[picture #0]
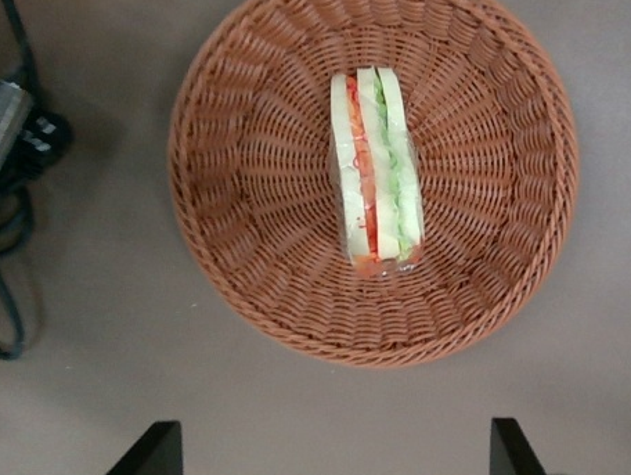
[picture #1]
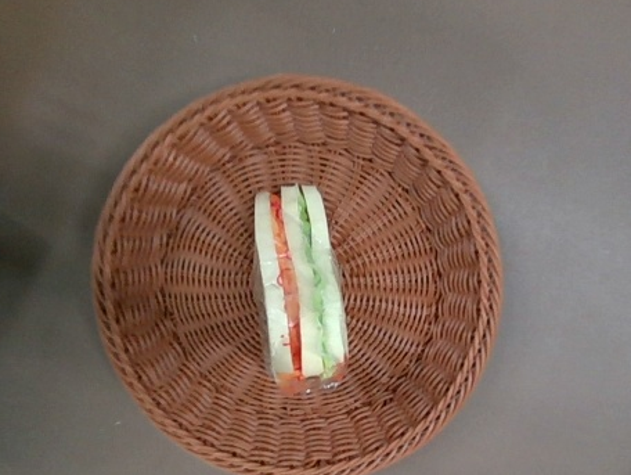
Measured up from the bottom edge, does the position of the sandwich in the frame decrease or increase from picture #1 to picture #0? increase
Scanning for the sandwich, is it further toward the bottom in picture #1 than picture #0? yes
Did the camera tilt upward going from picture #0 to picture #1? yes
